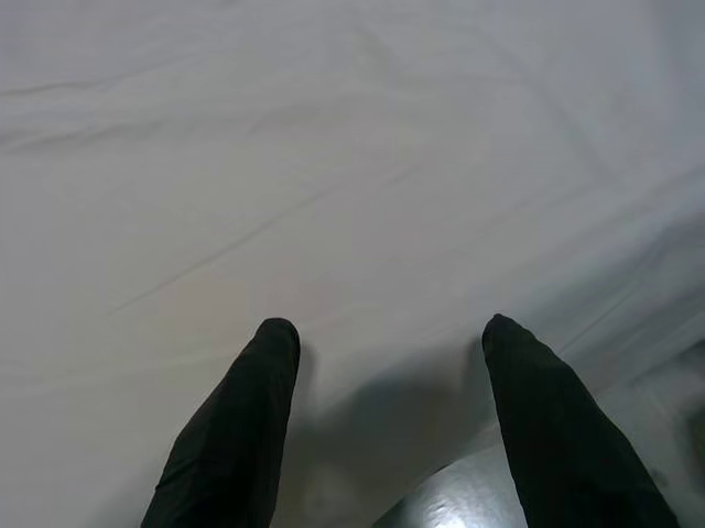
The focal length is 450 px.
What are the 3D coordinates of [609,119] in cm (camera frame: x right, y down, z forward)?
(10.1, -5.7, 18.0)

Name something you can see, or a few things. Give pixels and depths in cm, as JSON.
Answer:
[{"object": "bare beige sheet", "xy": [329, 164], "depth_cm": 18.0}]

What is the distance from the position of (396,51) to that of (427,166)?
6.9 centimetres

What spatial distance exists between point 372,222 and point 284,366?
8.7 cm

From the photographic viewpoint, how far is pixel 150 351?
14.9cm

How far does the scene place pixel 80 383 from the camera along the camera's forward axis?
14.7 cm

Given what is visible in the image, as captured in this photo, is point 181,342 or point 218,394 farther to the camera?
point 181,342

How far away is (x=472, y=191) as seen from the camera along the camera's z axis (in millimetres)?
168

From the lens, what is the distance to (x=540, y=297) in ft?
0.51

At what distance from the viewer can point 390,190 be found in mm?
171

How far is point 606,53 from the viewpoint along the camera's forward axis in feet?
0.64

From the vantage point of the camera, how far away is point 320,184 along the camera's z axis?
0.18 meters

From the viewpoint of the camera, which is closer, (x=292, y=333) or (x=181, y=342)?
(x=292, y=333)

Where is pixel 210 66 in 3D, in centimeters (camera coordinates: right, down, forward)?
(-6.9, -9.3, 21.4)

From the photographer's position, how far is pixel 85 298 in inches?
6.36

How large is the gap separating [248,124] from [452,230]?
10.0 cm

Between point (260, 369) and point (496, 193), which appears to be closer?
point (260, 369)

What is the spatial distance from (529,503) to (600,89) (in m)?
0.17
